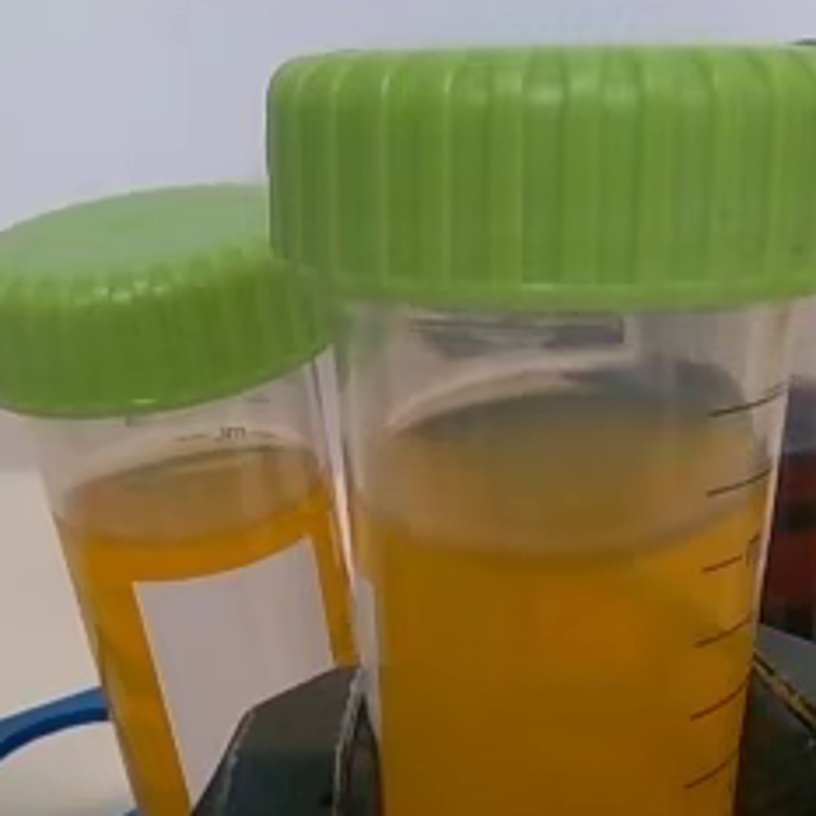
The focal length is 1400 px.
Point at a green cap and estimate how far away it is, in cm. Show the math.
Location: (555, 176)
Edge pixels: (572, 50), (572, 309)
Apparent span = 309 - 50 = 259 px
Physical span ~ 1.2 cm
Depth = focal length * physical span / apparent span = 1400 * 1.2 / 259 = 6.5 cm
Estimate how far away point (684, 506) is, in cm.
7.4
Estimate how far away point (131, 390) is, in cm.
12.1
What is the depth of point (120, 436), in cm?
12.5
